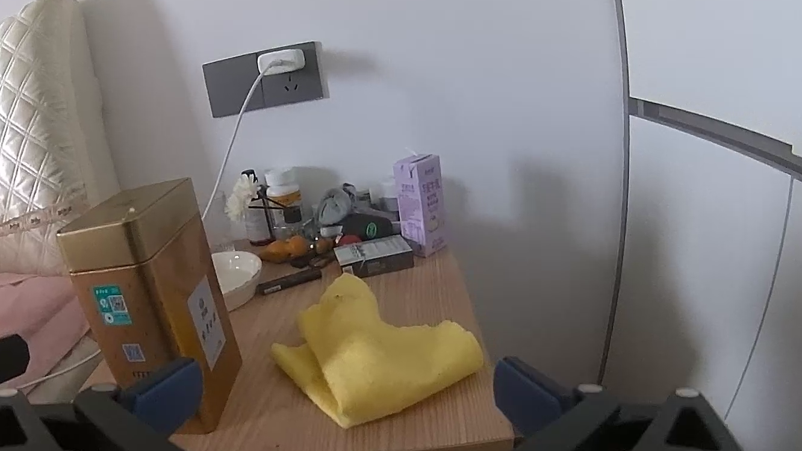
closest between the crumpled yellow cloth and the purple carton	the crumpled yellow cloth
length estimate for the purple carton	12.6cm
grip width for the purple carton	5.9cm
